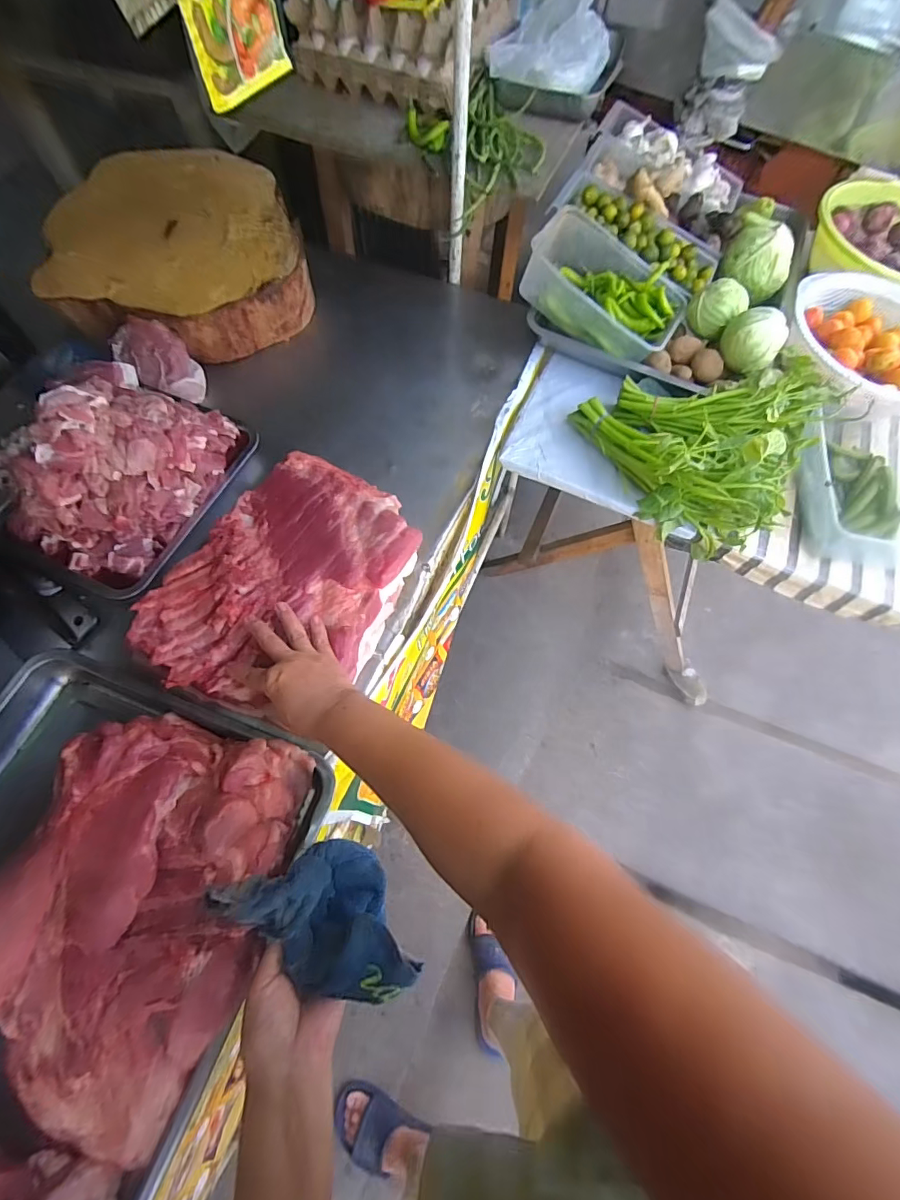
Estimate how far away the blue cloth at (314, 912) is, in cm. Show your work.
Opposite edges: (228, 922), (375, 854)
Actual span ≈ 14.0 cm
Span in the image = √((375 - 228)² + (922 - 854)²) = 162 px
Focal length ≈ 490 px
Depth = focal length × actual span / span in the image = 490 × 14.0 / 162 = 42.3 cm
